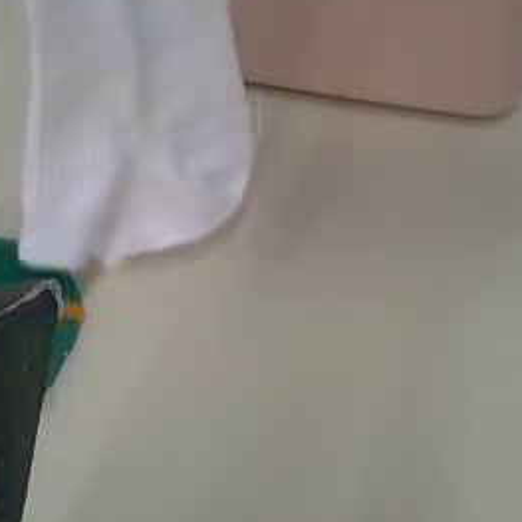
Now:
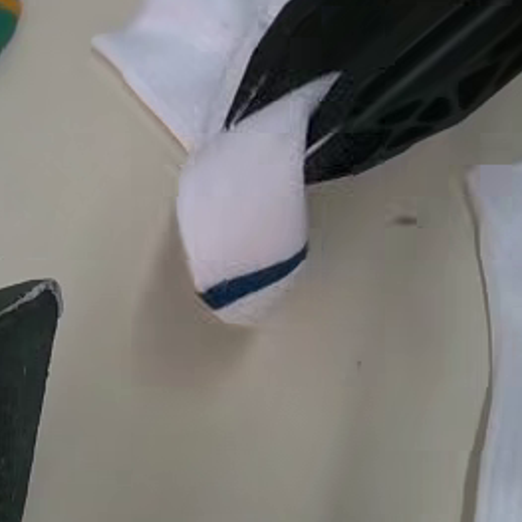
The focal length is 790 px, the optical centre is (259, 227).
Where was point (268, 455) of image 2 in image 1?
out of view
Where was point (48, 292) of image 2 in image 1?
on the gripper
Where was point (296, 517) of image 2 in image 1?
out of view
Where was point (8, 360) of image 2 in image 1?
on the gripper
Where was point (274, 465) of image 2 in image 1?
out of view
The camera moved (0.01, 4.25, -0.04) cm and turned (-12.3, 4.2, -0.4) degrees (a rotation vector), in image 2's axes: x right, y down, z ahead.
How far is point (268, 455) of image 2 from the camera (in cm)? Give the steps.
In image 1: out of view, so can't triangulate
Depth ≈ 19.6 cm
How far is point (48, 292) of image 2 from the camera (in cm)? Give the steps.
In image 1: it moves with the camera, so can't triangulate
Depth ≈ 9.6 cm
